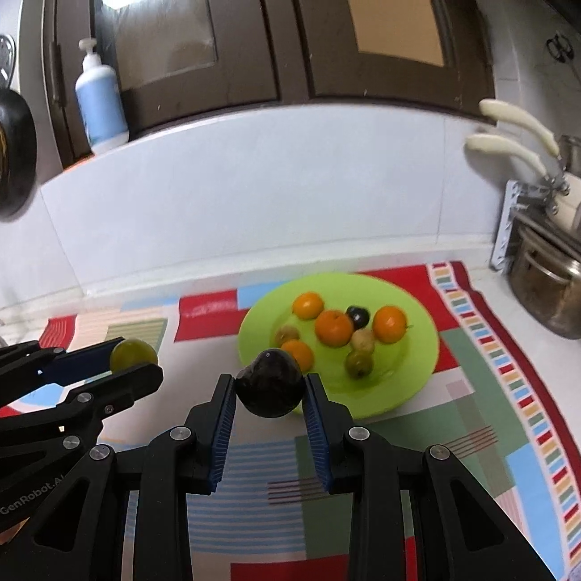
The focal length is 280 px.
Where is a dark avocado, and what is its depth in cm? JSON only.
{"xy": [270, 388], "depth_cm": 10.4}
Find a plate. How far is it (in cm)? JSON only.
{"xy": [421, 353], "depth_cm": 24.2}
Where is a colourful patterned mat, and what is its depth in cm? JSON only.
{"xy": [484, 380], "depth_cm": 21.6}
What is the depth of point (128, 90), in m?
0.26
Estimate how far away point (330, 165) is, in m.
0.30
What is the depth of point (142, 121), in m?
0.30
